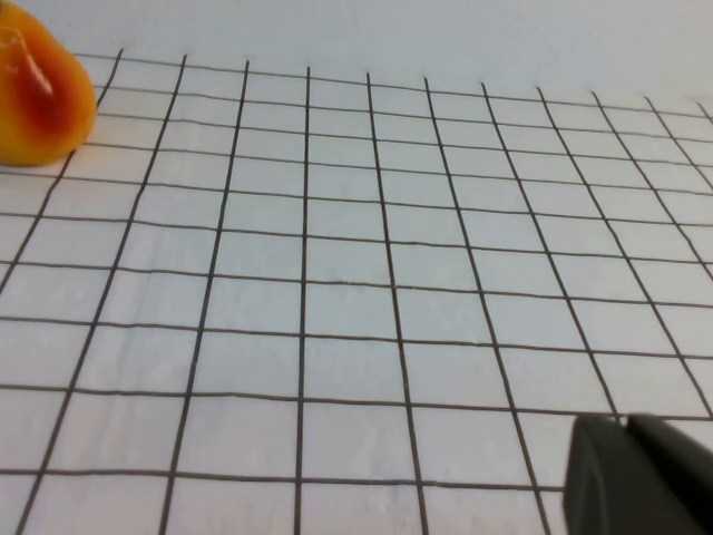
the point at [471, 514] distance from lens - 27.1 centimetres
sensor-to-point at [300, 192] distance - 41.3 centimetres
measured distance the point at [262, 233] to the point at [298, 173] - 6.5 centimetres
